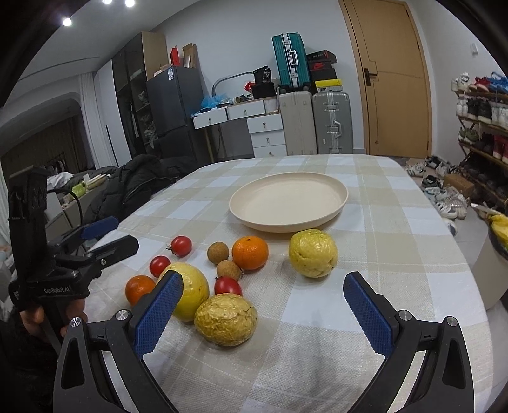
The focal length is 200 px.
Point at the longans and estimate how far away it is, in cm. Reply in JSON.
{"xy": [218, 252], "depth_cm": 21.9}
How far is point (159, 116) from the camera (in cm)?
236.5
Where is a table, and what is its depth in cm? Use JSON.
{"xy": [412, 260], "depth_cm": 16.7}
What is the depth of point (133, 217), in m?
0.436
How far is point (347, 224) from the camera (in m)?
0.251
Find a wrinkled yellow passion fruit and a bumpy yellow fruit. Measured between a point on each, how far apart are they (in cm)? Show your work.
Wrinkled yellow passion fruit: pixel (226, 319), depth ~ 12.1 cm
Bumpy yellow fruit: pixel (312, 253), depth ~ 16.5 cm
Difference across the image ~ 8.0 cm
Depth difference = 16.5 - 12.1 = 4.4 cm
Distance = sqrt(difference across the image**2 + depth difference**2) = sqrt(8.0**2 + 4.4**2) = 9.1 cm
